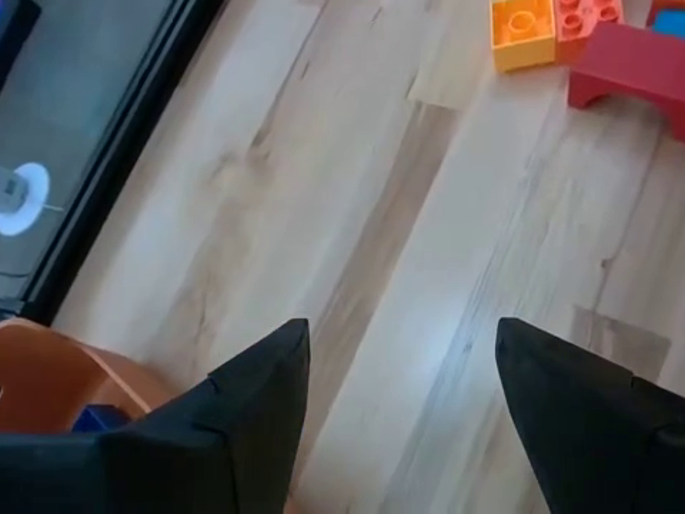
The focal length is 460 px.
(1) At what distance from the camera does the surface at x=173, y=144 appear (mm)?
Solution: 346
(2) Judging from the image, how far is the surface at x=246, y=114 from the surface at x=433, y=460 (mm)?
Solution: 250
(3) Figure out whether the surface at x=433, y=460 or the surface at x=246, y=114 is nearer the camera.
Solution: surface at x=433, y=460
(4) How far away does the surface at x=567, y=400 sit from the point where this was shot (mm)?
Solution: 75
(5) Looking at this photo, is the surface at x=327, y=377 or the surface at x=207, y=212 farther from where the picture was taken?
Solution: surface at x=207, y=212
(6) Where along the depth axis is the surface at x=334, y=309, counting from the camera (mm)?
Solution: 258
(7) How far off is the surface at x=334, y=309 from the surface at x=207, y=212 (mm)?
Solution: 119
